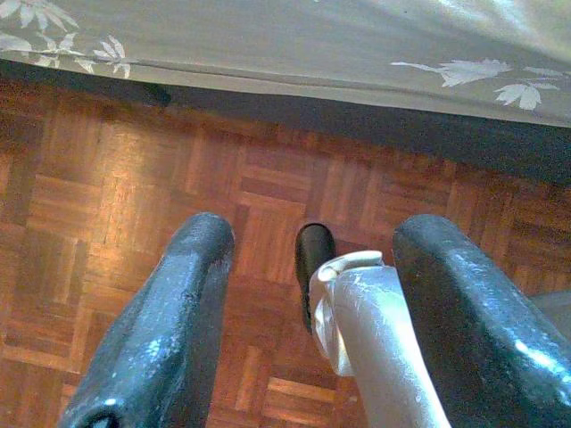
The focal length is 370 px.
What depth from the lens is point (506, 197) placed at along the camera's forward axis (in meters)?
0.656

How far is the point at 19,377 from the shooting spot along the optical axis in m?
0.691

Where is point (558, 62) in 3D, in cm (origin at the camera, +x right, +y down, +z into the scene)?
(21.0, -11.8, 27.5)

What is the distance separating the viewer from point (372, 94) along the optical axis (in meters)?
0.373

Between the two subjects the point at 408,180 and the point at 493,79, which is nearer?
the point at 493,79

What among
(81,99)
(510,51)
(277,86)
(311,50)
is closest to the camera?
(510,51)

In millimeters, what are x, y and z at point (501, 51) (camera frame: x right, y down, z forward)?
(165, -126, 272)

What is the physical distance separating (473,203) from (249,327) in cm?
47.7

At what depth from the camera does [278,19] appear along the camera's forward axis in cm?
28.5

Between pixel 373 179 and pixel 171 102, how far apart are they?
0.393 metres

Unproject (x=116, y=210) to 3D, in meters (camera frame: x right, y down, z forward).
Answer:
(-0.318, -0.007, 0.666)

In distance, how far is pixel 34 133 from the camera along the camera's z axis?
65.8 cm

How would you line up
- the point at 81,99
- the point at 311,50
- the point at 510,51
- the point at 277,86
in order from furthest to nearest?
1. the point at 81,99
2. the point at 277,86
3. the point at 311,50
4. the point at 510,51

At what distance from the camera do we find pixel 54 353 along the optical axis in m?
0.687

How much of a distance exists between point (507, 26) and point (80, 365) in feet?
2.701

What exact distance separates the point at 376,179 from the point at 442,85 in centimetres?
32.8

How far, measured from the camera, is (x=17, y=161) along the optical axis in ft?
2.181

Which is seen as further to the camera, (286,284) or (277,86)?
(286,284)

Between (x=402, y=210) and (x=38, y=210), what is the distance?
68.1 cm

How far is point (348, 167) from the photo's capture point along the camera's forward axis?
26.01 inches

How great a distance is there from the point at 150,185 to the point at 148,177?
0.014 m

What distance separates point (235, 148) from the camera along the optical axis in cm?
66.2

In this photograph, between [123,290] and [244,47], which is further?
[123,290]
